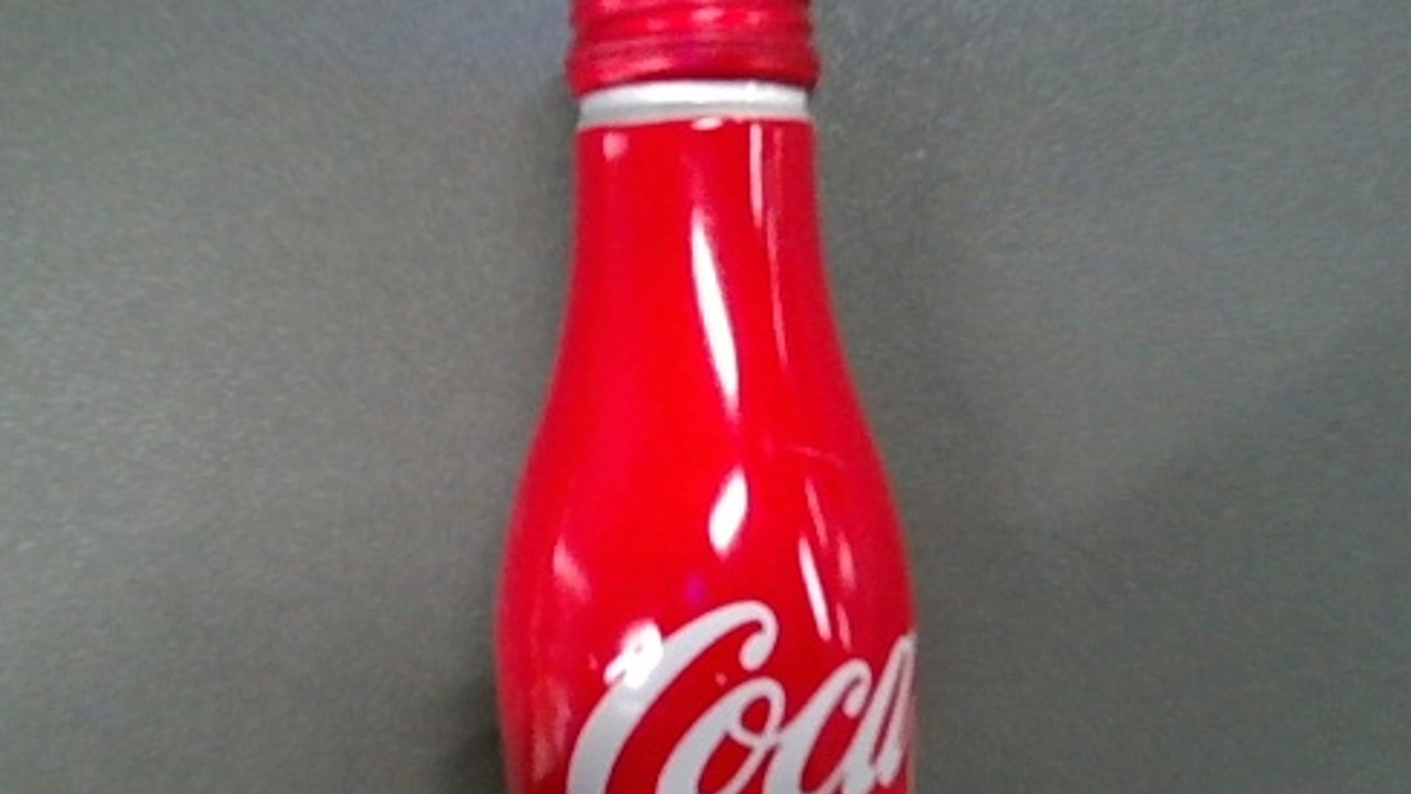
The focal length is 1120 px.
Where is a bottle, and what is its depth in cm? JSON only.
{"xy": [708, 619], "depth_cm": 11.1}
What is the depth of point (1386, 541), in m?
0.160
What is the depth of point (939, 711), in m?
0.168
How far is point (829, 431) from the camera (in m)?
0.119
